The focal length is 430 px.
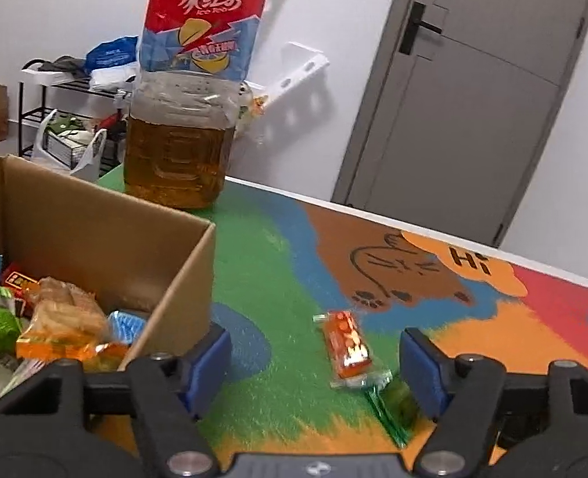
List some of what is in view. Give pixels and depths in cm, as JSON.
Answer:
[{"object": "green snack packet", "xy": [397, 405], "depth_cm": 24.3}, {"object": "large iced tea bottle", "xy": [190, 79], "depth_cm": 35.3}, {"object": "orange snack packet", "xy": [348, 349], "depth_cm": 27.6}, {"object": "grey door", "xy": [472, 38], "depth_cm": 155.4}]

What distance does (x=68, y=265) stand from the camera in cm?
24.3

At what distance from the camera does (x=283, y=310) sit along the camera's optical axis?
328 millimetres

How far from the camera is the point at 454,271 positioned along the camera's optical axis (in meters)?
0.45

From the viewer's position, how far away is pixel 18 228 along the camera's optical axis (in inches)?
9.33

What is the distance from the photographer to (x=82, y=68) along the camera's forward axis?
5.673ft

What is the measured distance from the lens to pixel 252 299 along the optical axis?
0.33m

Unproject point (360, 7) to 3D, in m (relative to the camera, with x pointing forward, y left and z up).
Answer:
(1.570, -0.262, 0.944)

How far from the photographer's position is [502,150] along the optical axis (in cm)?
175.4

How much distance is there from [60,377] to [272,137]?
1852 millimetres

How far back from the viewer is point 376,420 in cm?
25.2

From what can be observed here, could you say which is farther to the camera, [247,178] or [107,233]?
[247,178]

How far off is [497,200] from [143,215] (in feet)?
6.38

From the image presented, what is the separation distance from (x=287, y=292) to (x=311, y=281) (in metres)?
0.03

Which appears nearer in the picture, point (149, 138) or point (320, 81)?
point (149, 138)

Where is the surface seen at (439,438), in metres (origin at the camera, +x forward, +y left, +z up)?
(0.066, -0.025, -0.035)

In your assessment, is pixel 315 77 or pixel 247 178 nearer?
pixel 315 77

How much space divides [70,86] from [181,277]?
2.01 meters
